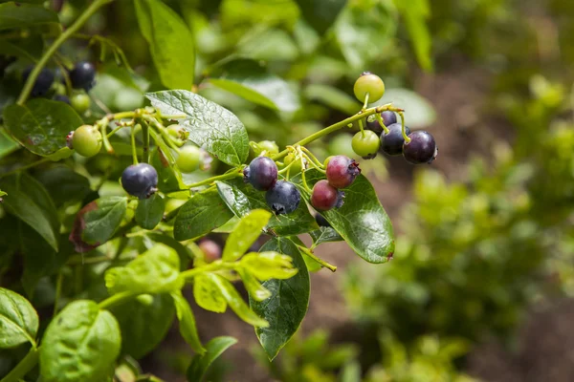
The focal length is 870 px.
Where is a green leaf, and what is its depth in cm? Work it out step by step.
Position in the image: (282, 300)
Edge pixels: (272, 359), (292, 242)
Span in the image = √((292 - 272)² + (359 - 242)²) = 119 px
True span ≈ 4.3 cm
Depth = focal length · true span / span in the image = 870 · 4.3 / 119 = 31.4 cm
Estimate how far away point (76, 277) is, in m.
0.399
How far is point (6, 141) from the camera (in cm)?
35.6
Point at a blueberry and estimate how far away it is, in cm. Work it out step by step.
Position in the image: (140, 180)
Edge pixels: (121, 176), (157, 184)
Span in the image = √((157 - 121)² + (184 - 176)²) = 37 px
True span ≈ 1.2 cm
Depth = focal length · true span / span in the image = 870 · 1.2 / 37 = 28.2 cm
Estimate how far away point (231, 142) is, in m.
0.323
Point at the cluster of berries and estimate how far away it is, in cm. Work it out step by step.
Position in the image: (394, 129)
Edge pixels: (354, 87), (419, 163)
Span in the image = √((419 - 354)² + (163 - 87)²) = 100 px
True span ≈ 3.7 cm
Depth = focal length · true span / span in the image = 870 · 3.7 / 100 = 32.2 cm
